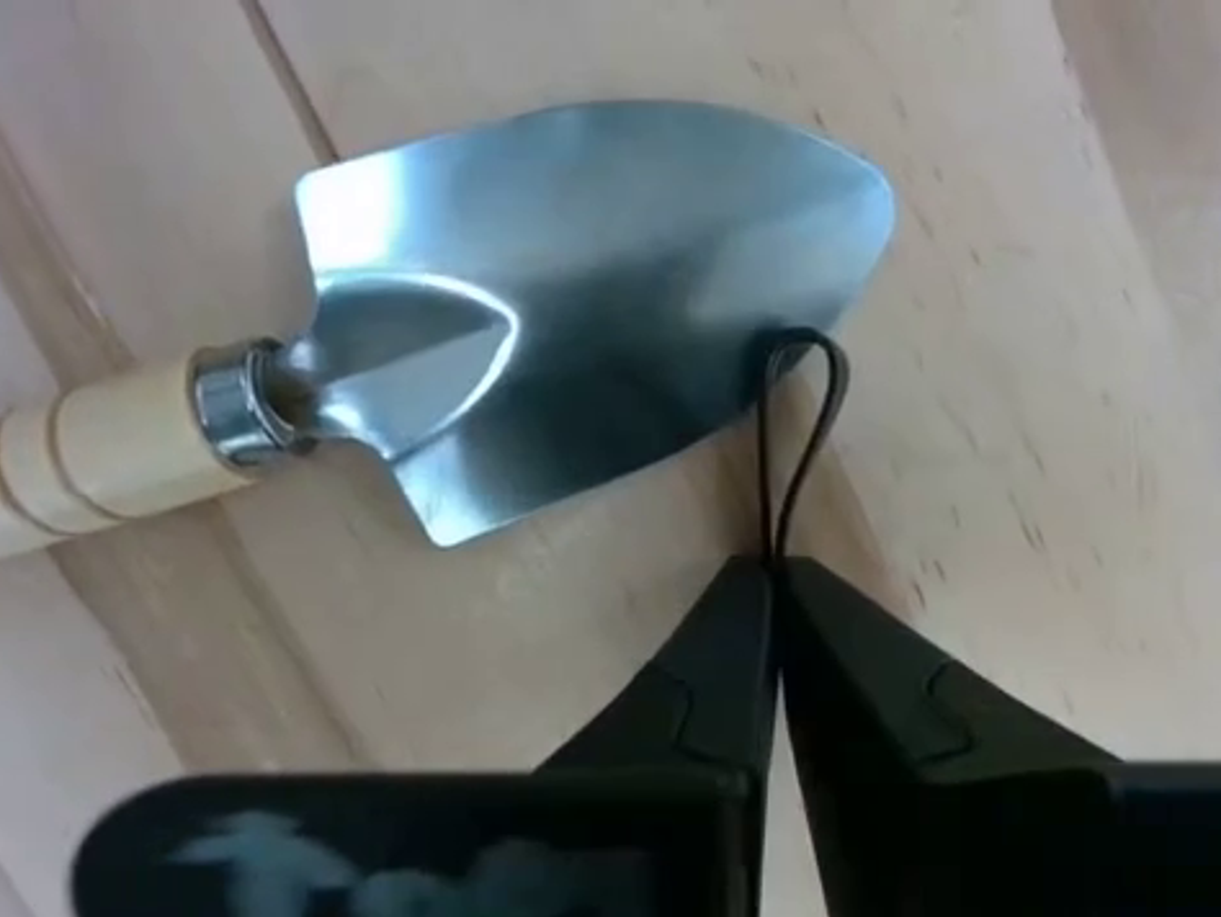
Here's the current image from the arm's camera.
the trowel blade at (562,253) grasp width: 4 centimetres
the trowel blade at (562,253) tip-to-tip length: 7 centimetres
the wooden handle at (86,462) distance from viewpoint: 9 centimetres
